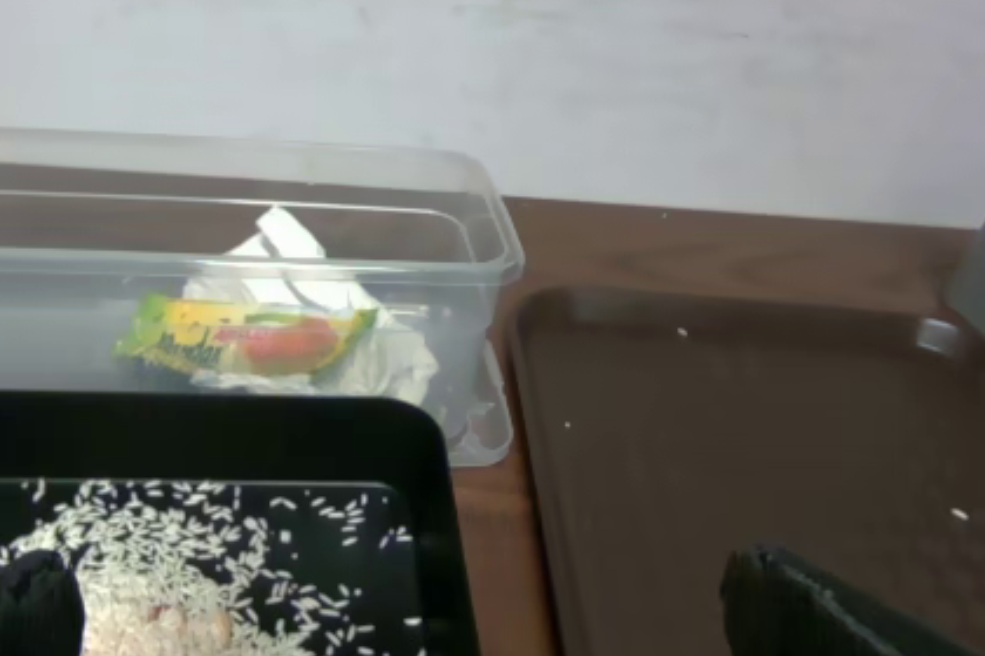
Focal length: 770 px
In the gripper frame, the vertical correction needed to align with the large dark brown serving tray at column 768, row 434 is 15.2 cm down.
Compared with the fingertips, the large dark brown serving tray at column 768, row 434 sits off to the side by 18.9 cm to the right.
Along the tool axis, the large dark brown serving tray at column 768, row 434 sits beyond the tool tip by 25.2 cm.
